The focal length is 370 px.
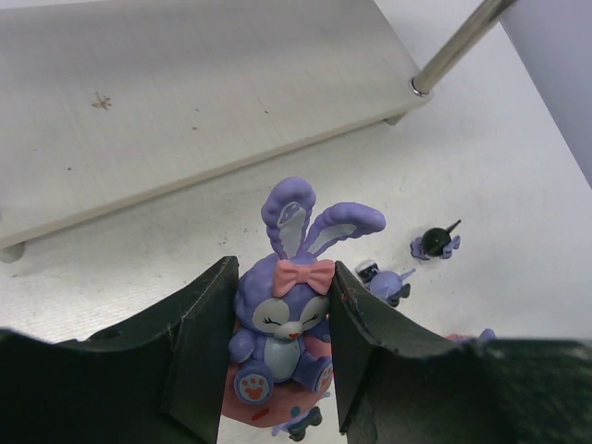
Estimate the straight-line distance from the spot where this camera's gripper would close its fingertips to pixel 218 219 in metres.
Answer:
0.235

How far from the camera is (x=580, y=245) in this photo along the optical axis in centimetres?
54.8

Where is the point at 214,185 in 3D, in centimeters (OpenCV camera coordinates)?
(-8.4, -4.3, 38.2)

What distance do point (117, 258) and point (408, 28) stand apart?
0.568 m

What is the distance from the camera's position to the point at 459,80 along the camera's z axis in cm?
59.2

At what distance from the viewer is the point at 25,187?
26.2 centimetres

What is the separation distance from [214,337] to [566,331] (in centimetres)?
56.6

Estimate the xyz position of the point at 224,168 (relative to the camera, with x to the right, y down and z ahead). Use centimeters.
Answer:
(-6.3, -5.2, 32.8)

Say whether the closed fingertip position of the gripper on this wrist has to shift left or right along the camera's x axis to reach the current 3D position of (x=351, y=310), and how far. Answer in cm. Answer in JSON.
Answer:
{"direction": "right", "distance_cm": 2.0}

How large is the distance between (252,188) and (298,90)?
114mm

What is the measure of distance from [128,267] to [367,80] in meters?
0.328

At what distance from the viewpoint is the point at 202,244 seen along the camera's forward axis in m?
0.357

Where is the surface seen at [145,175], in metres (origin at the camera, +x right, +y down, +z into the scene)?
(-0.121, -0.041, 0.295)

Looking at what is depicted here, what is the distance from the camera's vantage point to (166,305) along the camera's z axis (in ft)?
0.298

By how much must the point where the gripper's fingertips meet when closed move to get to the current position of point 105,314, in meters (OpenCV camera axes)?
(-0.156, 0.058, 0.159)

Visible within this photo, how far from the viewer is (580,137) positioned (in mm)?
660

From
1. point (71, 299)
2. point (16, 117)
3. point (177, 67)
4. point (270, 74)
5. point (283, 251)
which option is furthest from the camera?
point (270, 74)

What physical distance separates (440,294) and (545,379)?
0.433m

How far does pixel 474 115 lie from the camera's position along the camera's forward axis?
0.572 m

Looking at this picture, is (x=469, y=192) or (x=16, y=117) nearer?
(x=16, y=117)

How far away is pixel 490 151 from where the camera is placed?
1.819 ft

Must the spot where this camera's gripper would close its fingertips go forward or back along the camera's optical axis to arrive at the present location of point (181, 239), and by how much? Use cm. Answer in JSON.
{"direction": "forward", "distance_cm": 20.3}

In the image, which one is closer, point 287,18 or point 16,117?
point 16,117

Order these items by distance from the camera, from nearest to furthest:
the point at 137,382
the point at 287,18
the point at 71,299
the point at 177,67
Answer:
the point at 137,382 → the point at 71,299 → the point at 177,67 → the point at 287,18

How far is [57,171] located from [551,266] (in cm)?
60.3

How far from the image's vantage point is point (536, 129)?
61.7 centimetres

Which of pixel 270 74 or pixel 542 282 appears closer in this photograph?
pixel 270 74
